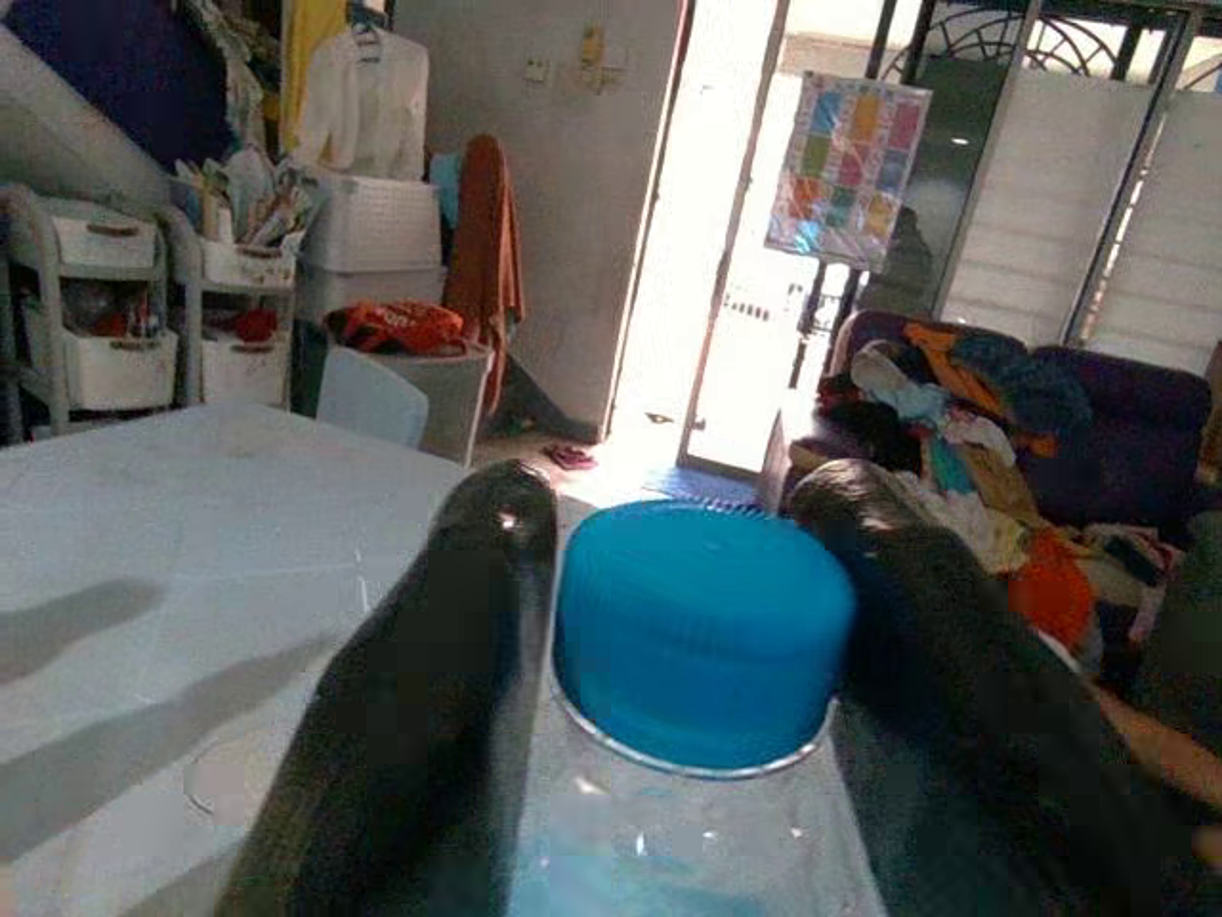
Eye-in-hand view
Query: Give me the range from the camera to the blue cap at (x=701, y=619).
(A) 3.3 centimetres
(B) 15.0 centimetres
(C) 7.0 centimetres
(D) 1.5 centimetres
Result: C
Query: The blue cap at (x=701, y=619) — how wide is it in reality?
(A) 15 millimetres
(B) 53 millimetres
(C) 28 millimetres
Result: C
